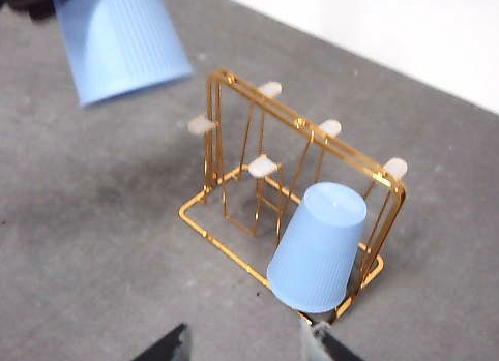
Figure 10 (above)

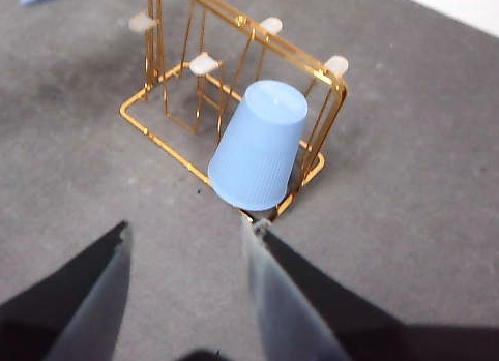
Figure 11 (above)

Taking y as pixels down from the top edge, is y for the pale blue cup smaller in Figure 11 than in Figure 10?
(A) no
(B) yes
(B) yes
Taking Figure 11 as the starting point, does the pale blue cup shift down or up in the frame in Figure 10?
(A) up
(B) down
(B) down
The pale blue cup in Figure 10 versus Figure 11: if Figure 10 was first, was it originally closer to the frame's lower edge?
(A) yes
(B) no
(A) yes
